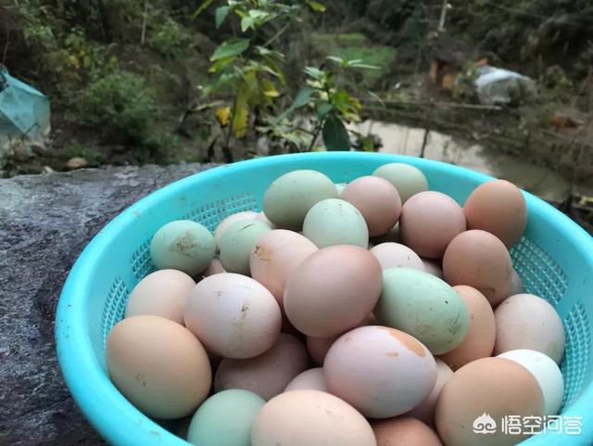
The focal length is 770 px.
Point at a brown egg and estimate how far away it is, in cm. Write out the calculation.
Position in the image: (158, 366)
Edges: (114, 326), (199, 403)
Size in the image = sqrt((199 - 114)^2 + (403 - 326)^2) = 115 px
Actual size ≈ 5.5 cm
Distance = focal length * actual size / size in the image = 770 * 5.5 / 115 = 36.8 cm
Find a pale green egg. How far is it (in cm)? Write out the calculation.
Position in the image: (422, 309)
Edges: (383, 281), (464, 337)
Size in the image = sqrt((464 - 383)^2 + (337 - 281)^2) = 98 px
Actual size ≈ 5.0 cm
Distance = focal length * actual size / size in the image = 770 * 5.0 / 98 = 39.3 cm
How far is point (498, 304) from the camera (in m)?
0.46
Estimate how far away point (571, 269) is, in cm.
44.9
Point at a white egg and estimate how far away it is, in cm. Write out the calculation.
Position in the image: (541, 375)
Edges: (521, 349), (561, 402)
Size in the image = sqrt((561 - 521)^2 + (402 - 349)^2) = 66 px
Actual size ≈ 3.4 cm
Distance = focal length * actual size / size in the image = 770 * 3.4 / 66 = 39.7 cm
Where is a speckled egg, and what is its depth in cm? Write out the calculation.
Position in the image: (378, 370)
Edges: (323, 362), (435, 380)
Size in the image = sqrt((435 - 323)^2 + (380 - 362)^2) = 113 px
Actual size ≈ 5.3 cm
Distance = focal length * actual size / size in the image = 770 * 5.3 / 113 = 36.1 cm
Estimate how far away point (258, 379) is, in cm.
39.5
